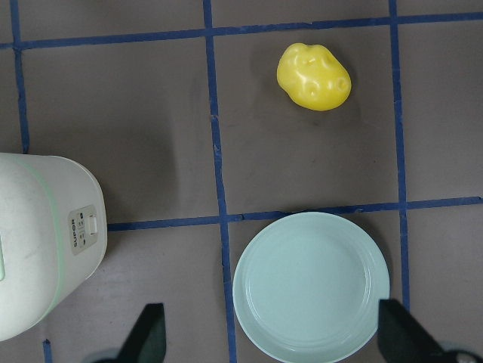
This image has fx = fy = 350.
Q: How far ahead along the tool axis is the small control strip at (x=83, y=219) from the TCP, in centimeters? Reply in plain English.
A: 20.0 cm forward.
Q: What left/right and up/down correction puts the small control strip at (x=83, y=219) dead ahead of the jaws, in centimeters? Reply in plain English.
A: That's 17.7 cm to the left and 0.1 cm up.
